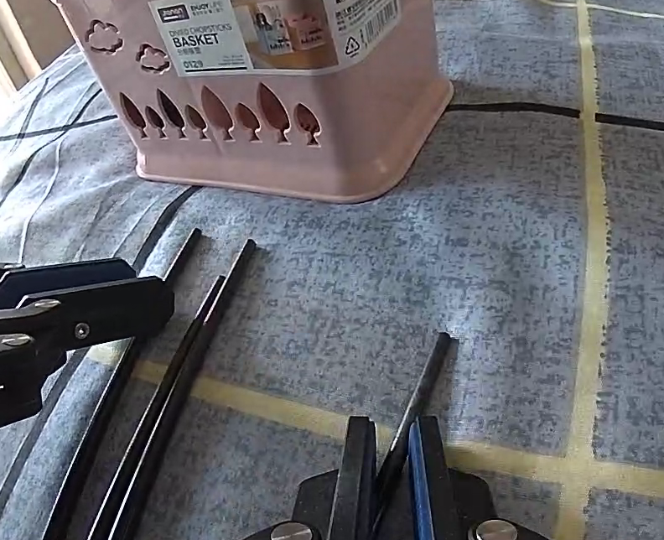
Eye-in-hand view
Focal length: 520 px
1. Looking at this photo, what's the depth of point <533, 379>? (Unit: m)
0.12 m
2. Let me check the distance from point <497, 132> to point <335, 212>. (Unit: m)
0.08 m
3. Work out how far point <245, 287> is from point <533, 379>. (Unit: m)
0.10 m
